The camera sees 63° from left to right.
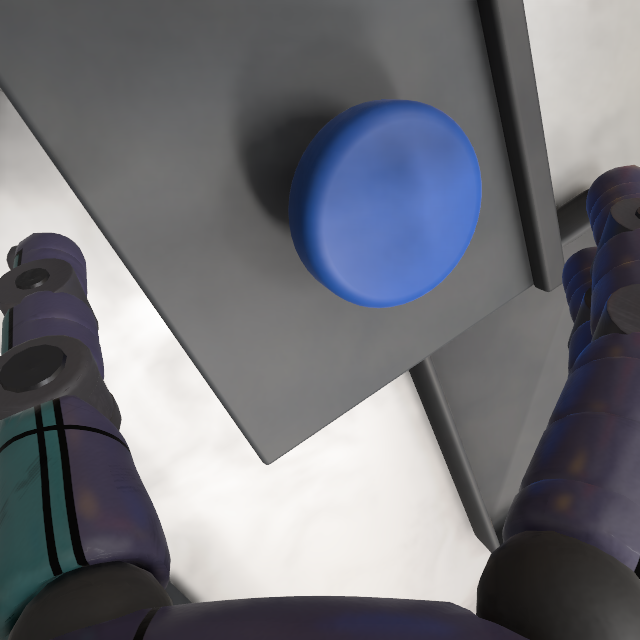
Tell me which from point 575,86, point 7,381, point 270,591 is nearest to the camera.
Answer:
point 7,381

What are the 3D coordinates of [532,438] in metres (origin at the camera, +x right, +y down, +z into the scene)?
(0.124, 0.069, 0.304)

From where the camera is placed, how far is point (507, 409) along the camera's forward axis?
0.28 m

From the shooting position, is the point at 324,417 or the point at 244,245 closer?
the point at 244,245

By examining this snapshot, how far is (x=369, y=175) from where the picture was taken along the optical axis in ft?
0.36

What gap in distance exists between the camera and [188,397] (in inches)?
8.12

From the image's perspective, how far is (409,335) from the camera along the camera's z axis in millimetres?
175

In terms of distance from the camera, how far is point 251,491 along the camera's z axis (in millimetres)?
238

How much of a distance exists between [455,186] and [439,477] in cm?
20.9

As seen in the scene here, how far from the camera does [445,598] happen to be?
339mm

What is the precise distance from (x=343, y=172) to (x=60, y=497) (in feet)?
0.27

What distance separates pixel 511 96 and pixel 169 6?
9.4 cm

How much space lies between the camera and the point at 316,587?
282mm

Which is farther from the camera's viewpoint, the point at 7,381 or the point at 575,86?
the point at 575,86

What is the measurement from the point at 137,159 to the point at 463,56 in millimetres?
93

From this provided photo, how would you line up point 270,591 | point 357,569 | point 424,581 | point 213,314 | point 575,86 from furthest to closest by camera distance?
point 424,581
point 357,569
point 270,591
point 575,86
point 213,314

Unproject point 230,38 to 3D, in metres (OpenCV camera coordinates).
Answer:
(-0.021, -0.065, 0.119)

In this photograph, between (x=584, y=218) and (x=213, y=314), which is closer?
(x=213, y=314)

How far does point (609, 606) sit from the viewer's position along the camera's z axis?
0.04m

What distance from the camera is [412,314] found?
0.566 ft

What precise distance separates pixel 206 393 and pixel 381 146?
0.435ft

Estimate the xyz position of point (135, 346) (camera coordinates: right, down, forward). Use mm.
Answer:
(-67, 10, 189)

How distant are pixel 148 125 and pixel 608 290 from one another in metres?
0.10
